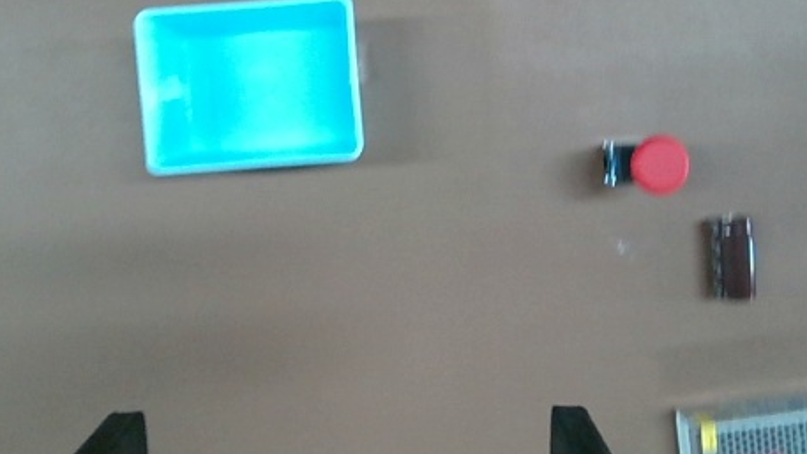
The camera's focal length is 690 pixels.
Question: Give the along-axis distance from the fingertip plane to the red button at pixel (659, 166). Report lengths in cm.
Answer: 29.9

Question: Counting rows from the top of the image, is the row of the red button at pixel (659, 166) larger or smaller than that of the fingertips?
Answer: smaller

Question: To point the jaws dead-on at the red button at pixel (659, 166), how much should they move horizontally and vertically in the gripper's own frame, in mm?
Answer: right: 187, up: 36

